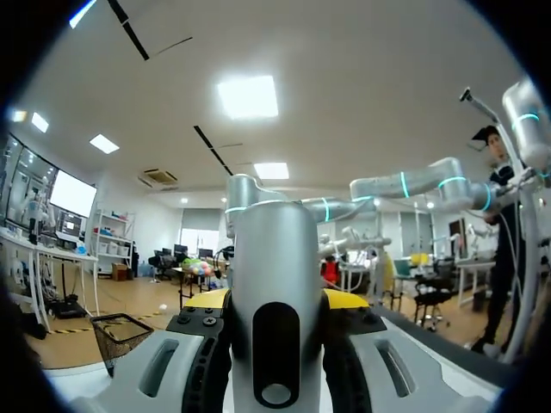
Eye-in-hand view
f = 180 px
> What distance is there between the probe at (275, 284) and the point at (176, 212)? [m]
Around 6.54 m.
> I want to know how far the probe at (275, 284) is from the camera. [m]
Around 0.08 m.
> distance from camera to the point at (176, 212)? [m]
Around 5.57 m.
